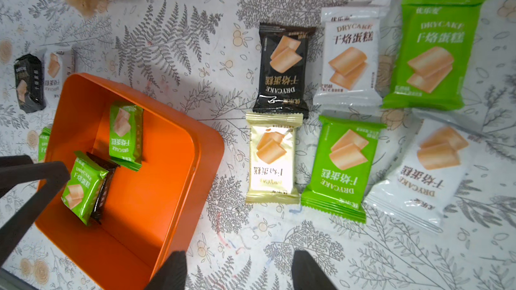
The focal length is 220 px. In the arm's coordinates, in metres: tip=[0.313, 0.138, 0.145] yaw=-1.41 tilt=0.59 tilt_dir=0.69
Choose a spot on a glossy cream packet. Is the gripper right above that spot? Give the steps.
Glossy cream packet: pixel (272, 127)
Spot straight below the gripper: (279, 203)
Gap right in the image ≈ -0.005 m
Gap up in the image ≈ 0.067 m
Image right, in the arm's axes = (cos(yaw), sin(yaw)) = (cos(-1.41), sin(-1.41)) = (0.160, -0.987)
Image up, in the arm's axes = (-sin(yaw), cos(yaw)) = (0.987, 0.160)
Move = gap right · image right + gap up · image up = -0.005 · (0.160, -0.987) + 0.067 · (0.987, 0.160) = (0.065, 0.016) m
New position = tip + move = (0.313, 0.138) + (0.065, 0.016) = (0.378, 0.154) m
Length of the move = √(0.065² + 0.016²) = 0.067 m
Lined up (within 0.02 m)? 0.067 ≥ 0.02, so no
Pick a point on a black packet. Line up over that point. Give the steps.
Black packet: pixel (281, 86)
Spot straight below the gripper: (279, 203)
Gap right in the image ≈ 0.002 m
Gap up in the image ≈ 0.102 m
Image right, in the arm's axes = (cos(yaw), sin(yaw)) = (cos(-1.41), sin(-1.41)) = (0.160, -0.987)
Image up, in the arm's axes = (-sin(yaw), cos(yaw)) = (0.987, 0.160)
Move = gap right · image right + gap up · image up = 0.002 · (0.160, -0.987) + 0.102 · (0.987, 0.160) = (0.101, 0.014) m
New position = tip + move = (0.313, 0.138) + (0.101, 0.014) = (0.414, 0.152) m
Length of the move = √(0.101² + 0.014²) = 0.102 m
Lined up already (within 0.02 m)? 0.102 ≥ 0.02, so no
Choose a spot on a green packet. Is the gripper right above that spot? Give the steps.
Green packet: pixel (441, 16)
Spot straight below the gripper: (279, 203)
Gap right in the image ≈ 0.123 m
Gap up in the image ≈ 0.142 m
Image right, in the arm's axes = (cos(yaw), sin(yaw)) = (cos(-1.41), sin(-1.41)) = (0.160, -0.987)
Image up, in the arm's axes = (-sin(yaw), cos(yaw)) = (0.987, 0.160)
Move = gap right · image right + gap up · image up = 0.123 · (0.160, -0.987) + 0.142 · (0.987, 0.160) = (0.160, -0.099) m
New position = tip + move = (0.313, 0.138) + (0.160, -0.099) = (0.473, 0.039) m
Length of the move = √(0.160² + (-0.099)²) = 0.188 m
Lined up (within 0.02 m)? 0.188 ≥ 0.02, so no
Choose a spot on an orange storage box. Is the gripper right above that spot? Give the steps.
Orange storage box: pixel (155, 200)
Spot straight below the gripper: (279, 203)
Gap right in the image ≈ -0.156 m
Gap up in the image ≈ -0.013 m
Image right, in the arm's axes = (cos(yaw), sin(yaw)) = (cos(-1.41), sin(-1.41)) = (0.160, -0.987)
Image up, in the arm's axes = (-sin(yaw), cos(yaw)) = (0.987, 0.160)
Move = gap right · image right + gap up · image up = -0.156 · (0.160, -0.987) + (-0.013) · (0.987, 0.160) = (-0.038, 0.152) m
New position = tip + move = (0.313, 0.138) + (-0.038, 0.152) = (0.275, 0.290) m
Length of the move = √((-0.038)² + 0.152²) = 0.157 m
Lined up (within 0.02 m)? 0.157 ≥ 0.02, so no
